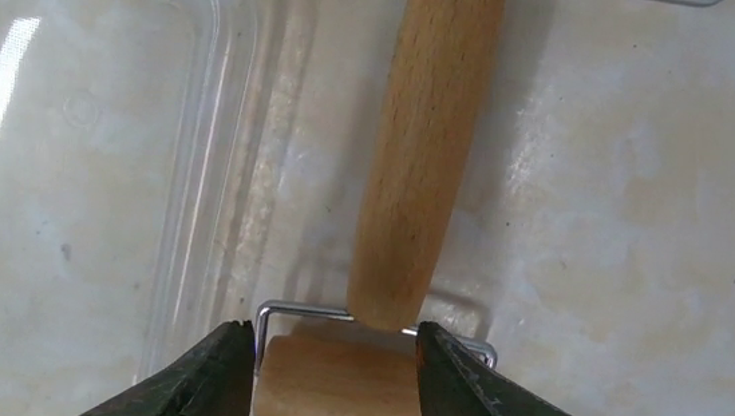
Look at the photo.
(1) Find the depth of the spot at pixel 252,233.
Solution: Roughly 17.8 cm.
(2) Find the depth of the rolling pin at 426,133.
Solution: Roughly 14.2 cm.
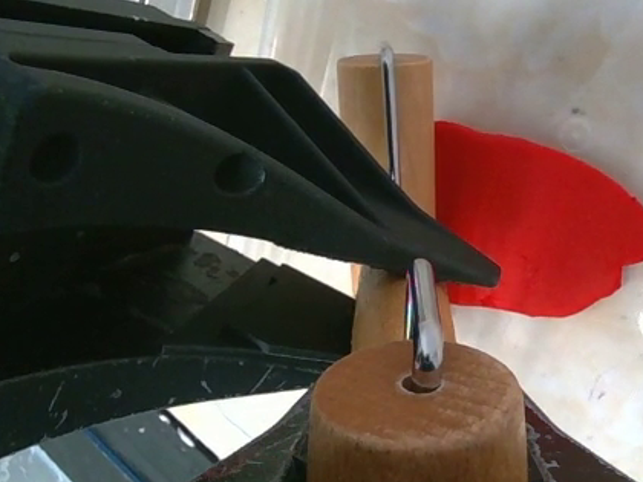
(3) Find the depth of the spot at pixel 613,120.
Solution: Roughly 20.2 cm.
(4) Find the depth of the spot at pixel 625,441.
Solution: Roughly 22.1 cm.
